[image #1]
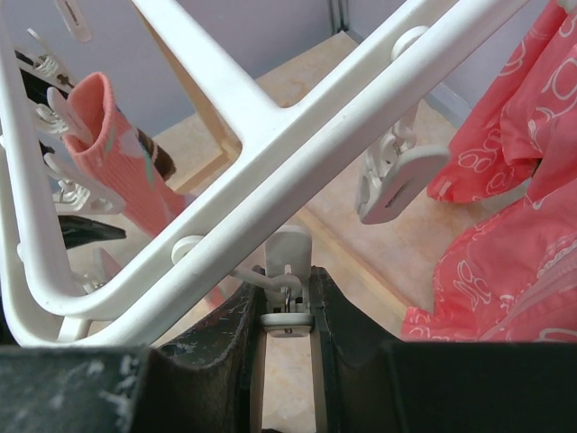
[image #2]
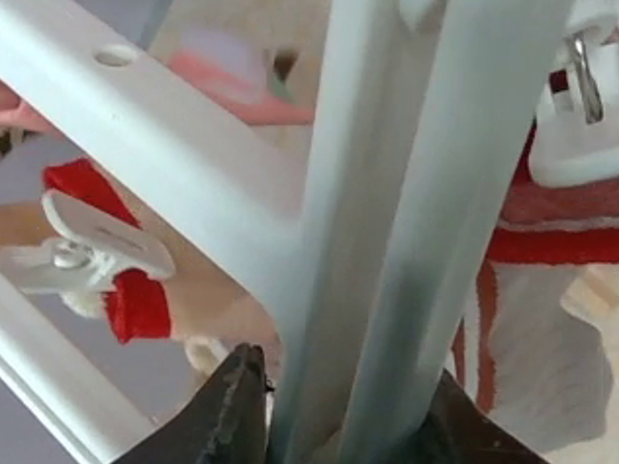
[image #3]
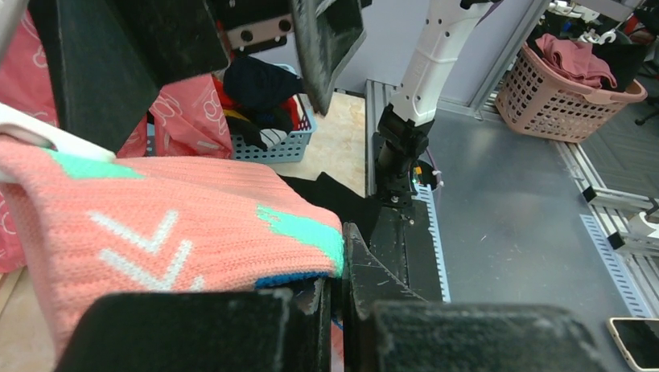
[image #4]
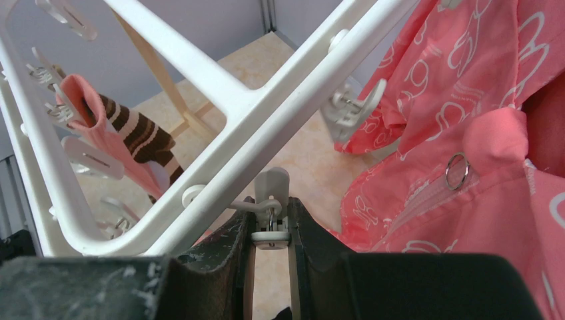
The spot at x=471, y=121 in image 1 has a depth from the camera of 38 cm.
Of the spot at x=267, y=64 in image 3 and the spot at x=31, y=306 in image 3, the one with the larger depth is the spot at x=267, y=64 in image 3.
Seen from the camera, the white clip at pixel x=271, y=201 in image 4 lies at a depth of 13 cm.
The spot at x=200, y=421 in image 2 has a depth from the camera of 11 cm.
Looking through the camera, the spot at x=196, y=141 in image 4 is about 65 cm away.
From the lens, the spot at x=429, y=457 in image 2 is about 11 cm away.
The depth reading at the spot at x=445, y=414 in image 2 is 11 cm.
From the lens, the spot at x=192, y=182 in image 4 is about 11 cm away.
